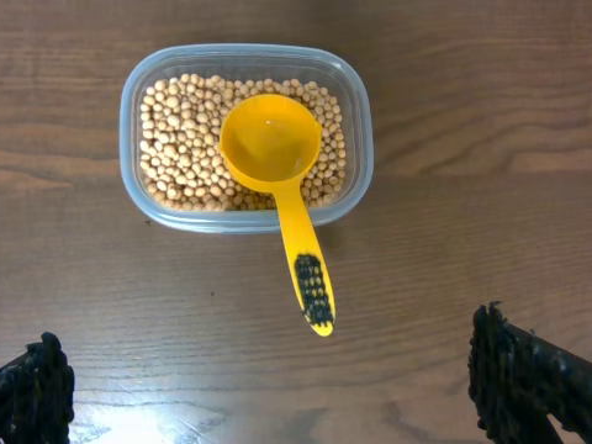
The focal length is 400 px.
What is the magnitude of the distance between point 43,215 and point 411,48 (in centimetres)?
33.9

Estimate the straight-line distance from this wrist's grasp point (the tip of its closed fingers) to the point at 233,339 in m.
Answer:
0.22

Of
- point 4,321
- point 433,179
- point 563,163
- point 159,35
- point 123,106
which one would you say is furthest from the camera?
point 563,163

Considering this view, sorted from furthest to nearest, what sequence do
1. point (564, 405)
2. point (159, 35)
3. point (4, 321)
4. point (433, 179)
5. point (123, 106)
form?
point (433, 179) > point (159, 35) > point (4, 321) > point (123, 106) > point (564, 405)

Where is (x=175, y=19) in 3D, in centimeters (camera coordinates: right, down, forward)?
(-10.1, -17.0, 32.5)

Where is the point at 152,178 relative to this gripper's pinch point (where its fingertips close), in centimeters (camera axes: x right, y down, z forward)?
(-8.1, -6.2, 15.0)

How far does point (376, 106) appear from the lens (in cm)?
35.2

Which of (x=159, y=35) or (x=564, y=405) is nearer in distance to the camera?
(x=564, y=405)

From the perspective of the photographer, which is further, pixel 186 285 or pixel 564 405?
pixel 186 285

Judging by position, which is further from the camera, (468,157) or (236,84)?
(468,157)

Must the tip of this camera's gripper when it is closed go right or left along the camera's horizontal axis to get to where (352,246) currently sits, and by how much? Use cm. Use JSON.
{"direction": "right", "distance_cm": 5.5}

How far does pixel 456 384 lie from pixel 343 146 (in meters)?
0.22

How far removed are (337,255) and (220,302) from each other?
0.332ft

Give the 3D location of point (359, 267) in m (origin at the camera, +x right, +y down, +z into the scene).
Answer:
(0.051, 0.037, 0.333)

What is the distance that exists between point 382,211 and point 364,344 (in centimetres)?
10.9

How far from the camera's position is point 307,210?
9.88 inches

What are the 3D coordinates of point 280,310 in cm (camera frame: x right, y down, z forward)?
(-1.3, 6.9, 31.7)

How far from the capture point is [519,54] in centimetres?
38.7

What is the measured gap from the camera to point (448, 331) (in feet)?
1.12

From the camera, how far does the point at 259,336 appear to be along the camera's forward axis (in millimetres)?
311

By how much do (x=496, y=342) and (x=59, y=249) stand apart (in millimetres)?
299

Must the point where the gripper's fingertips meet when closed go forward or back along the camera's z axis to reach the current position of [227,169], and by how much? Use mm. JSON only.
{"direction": "forward", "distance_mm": 175}

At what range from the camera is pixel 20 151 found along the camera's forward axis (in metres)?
0.29

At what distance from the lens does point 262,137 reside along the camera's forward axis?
0.885 feet

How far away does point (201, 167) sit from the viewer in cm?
26.5

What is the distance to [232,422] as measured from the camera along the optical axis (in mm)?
300

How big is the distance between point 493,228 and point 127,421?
335 mm
